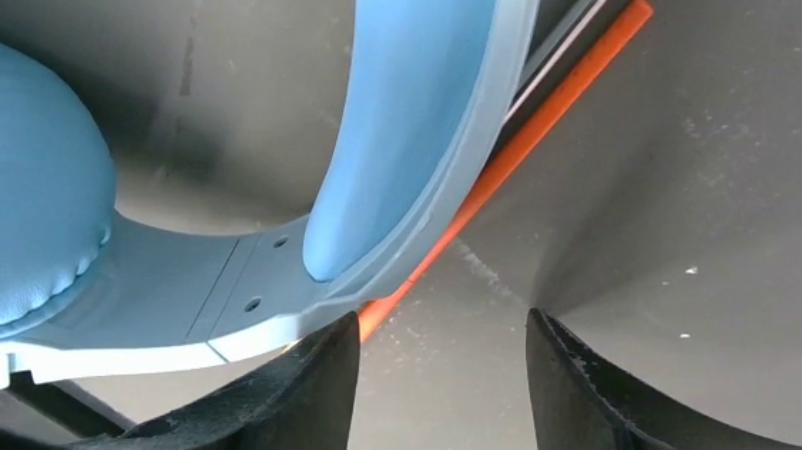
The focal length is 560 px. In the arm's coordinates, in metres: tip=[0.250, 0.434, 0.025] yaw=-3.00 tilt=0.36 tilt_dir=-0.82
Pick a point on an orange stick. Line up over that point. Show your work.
Orange stick: pixel (637, 12)
Spot straight below the gripper: (447, 304)
Error right in the image ≈ 0.036 m
Error up in the image ≈ 0.079 m
Image right, in the arm's axes = (cos(yaw), sin(yaw)) = (cos(-3.00), sin(-3.00)) = (-0.990, -0.141)
Image up, in the arm's axes = (-sin(yaw), cos(yaw)) = (0.141, -0.990)
Move = error right × image right + error up × image up = 0.036 × (-0.990, -0.141) + 0.079 × (0.141, -0.990) = (-0.025, -0.083) m
Target = tip + move = (0.250, 0.434) + (-0.025, -0.083) = (0.225, 0.351) m
Length of the move = √((-0.025)² + (-0.083)²) = 0.087 m
Lined up to begin with (within 0.02 m)? 0.087 ≥ 0.02, so no
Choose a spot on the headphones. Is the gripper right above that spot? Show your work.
Headphones: pixel (106, 292)
Spot straight below the gripper: (447, 304)
Error right in the image ≈ -0.071 m
Error up in the image ≈ 0.019 m
Image right, in the arm's axes = (cos(yaw), sin(yaw)) = (cos(-3.00), sin(-3.00)) = (-0.990, -0.141)
Image up, in the arm's axes = (-sin(yaw), cos(yaw)) = (0.141, -0.990)
Move = error right × image right + error up × image up = -0.071 × (-0.990, -0.141) + 0.019 × (0.141, -0.990) = (0.073, -0.009) m
Target = tip + move = (0.250, 0.434) + (0.073, -0.009) = (0.323, 0.425) m
Length of the move = √(0.073² + (-0.009)²) = 0.074 m
Lined up (within 0.02 m)? 0.074 ≥ 0.02, so no
